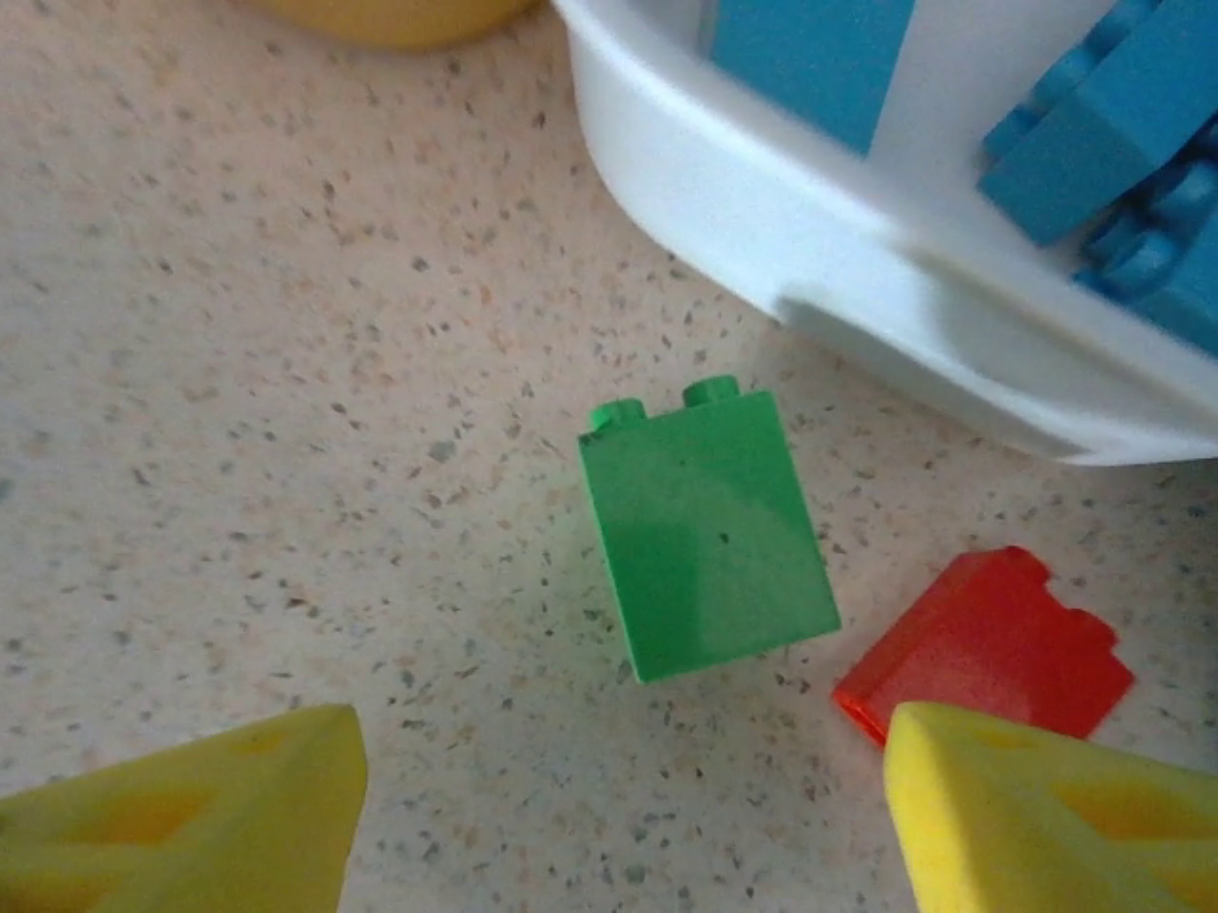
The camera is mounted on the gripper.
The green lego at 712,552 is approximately 0.031 metres in width.
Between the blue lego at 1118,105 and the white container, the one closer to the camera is the white container.
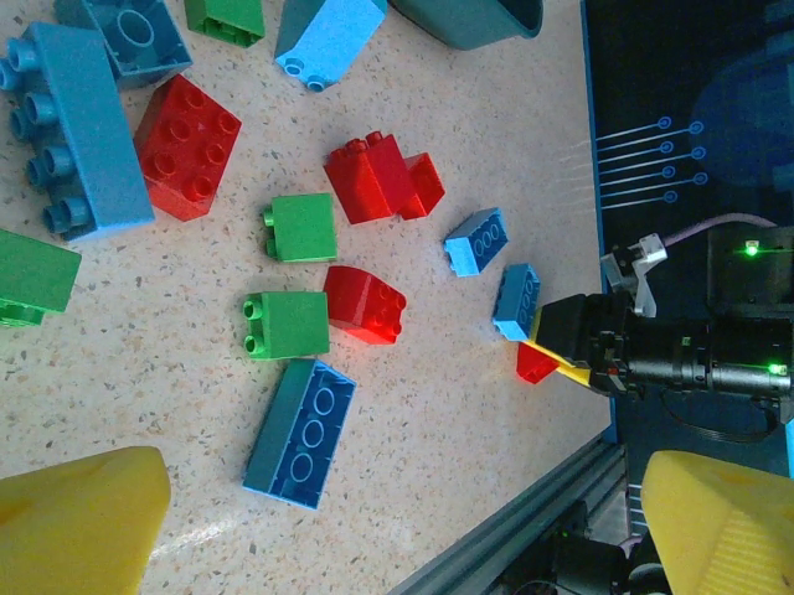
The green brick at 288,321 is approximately 0.039 metres in width.
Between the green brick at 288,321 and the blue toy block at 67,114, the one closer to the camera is the blue toy block.
